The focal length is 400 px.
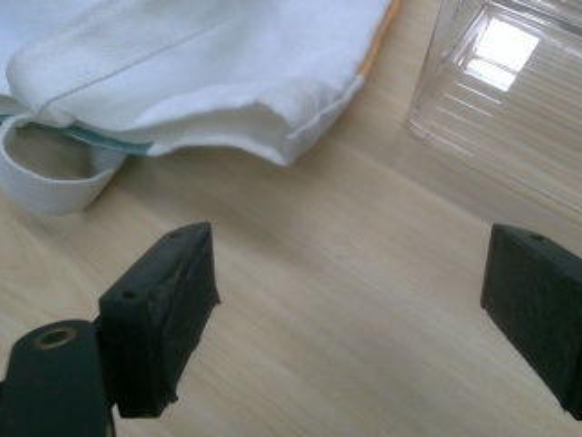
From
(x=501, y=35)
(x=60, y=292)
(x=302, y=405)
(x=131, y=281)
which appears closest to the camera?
(x=131, y=281)

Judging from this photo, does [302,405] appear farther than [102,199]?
No

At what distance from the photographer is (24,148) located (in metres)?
0.196

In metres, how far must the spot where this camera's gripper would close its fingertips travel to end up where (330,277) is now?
0.055

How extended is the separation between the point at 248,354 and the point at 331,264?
4.9 cm

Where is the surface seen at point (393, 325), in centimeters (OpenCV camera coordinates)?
(4.1, 4.3, 15.6)

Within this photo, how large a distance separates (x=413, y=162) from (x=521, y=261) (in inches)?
4.25

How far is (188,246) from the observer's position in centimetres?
8.6

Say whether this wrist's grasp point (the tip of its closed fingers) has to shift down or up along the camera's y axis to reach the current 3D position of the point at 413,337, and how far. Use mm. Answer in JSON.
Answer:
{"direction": "down", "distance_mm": 38}

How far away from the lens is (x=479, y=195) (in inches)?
6.99

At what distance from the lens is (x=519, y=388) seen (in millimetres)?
144

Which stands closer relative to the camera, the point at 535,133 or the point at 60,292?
the point at 60,292

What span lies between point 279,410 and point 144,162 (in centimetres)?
12.5

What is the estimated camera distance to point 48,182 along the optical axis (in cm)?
16.8

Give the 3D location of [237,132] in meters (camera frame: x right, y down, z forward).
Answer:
(-0.022, -0.035, 0.163)

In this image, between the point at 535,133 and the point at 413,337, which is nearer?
the point at 413,337

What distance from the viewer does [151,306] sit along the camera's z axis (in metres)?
0.067

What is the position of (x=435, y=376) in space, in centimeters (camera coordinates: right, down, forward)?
(5.5, 6.0, 14.7)

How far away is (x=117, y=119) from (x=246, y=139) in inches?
2.22

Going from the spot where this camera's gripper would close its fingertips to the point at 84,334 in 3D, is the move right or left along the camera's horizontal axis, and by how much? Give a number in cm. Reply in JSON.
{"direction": "left", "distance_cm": 4.9}

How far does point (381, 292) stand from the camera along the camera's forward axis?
161mm

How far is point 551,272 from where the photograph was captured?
75 mm

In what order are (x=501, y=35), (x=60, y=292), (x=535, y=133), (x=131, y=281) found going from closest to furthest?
(x=131, y=281) < (x=60, y=292) < (x=535, y=133) < (x=501, y=35)

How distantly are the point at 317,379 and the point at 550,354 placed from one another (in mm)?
91

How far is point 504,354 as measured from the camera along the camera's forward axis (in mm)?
149

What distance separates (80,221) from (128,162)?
3.4cm

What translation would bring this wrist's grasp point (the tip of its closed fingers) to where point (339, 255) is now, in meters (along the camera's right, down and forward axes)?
(0.006, 0.007, 0.057)
